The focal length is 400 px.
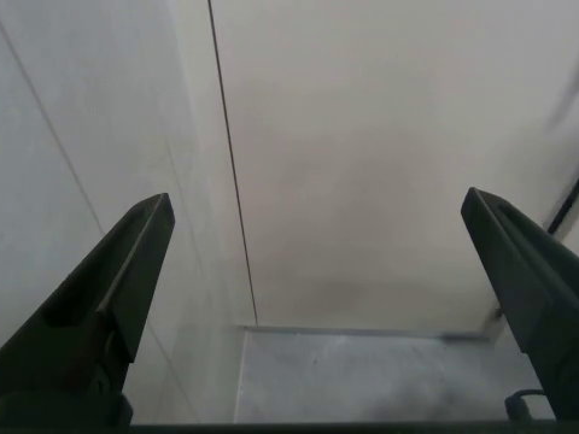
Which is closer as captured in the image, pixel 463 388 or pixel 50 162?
pixel 50 162

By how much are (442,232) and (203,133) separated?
326 millimetres

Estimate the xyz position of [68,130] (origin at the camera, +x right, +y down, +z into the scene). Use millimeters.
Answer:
(-110, -43, 195)

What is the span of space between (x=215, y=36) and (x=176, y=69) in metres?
0.040

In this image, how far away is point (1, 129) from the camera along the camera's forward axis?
0.157m

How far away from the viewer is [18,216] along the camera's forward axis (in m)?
0.169

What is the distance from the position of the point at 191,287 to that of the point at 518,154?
1.246ft

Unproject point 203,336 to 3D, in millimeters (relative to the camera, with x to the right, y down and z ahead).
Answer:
(-104, 145, 471)

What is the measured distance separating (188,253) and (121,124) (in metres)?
0.179

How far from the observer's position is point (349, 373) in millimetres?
748

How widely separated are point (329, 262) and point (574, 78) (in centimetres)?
33.7

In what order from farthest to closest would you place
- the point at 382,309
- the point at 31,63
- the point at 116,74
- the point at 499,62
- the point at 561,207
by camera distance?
the point at 382,309 > the point at 561,207 > the point at 499,62 > the point at 116,74 > the point at 31,63

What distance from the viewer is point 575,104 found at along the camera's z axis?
38.5 cm

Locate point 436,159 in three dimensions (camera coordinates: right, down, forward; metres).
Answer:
(0.157, -0.061, 0.421)

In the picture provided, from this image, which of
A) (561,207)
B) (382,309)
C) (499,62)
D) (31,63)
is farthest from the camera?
(382,309)

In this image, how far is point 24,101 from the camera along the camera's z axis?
0.166 m

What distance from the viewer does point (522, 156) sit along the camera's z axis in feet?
1.400

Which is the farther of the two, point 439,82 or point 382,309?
point 382,309

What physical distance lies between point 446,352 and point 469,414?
0.382ft

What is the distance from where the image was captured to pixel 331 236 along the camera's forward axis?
1.647 ft

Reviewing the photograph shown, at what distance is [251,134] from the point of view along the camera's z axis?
1.265ft

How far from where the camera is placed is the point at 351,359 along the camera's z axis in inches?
30.22

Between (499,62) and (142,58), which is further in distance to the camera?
(499,62)
